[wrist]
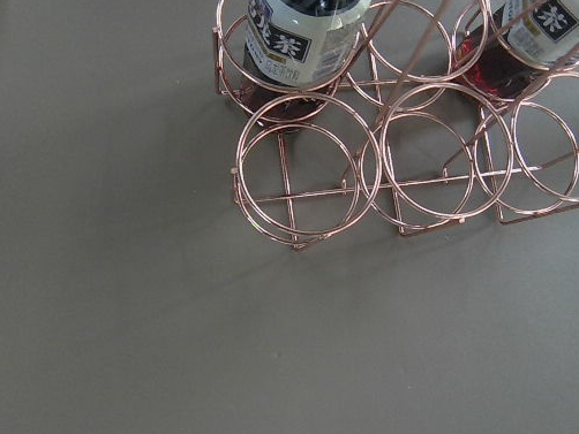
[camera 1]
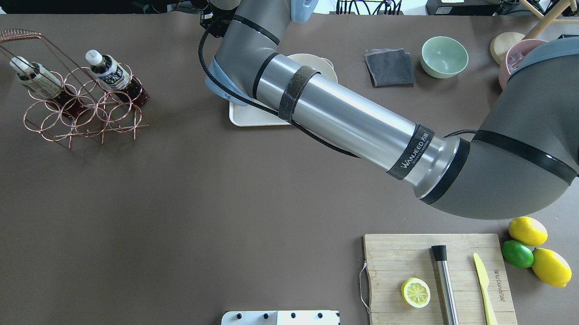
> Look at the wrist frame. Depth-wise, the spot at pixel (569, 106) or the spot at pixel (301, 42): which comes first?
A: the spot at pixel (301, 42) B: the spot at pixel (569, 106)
A: the spot at pixel (301, 42)
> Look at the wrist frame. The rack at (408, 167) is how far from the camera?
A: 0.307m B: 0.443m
B: 0.443m
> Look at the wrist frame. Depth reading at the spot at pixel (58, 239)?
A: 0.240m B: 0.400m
B: 0.400m
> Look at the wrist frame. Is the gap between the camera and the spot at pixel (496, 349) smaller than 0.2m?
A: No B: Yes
A: No
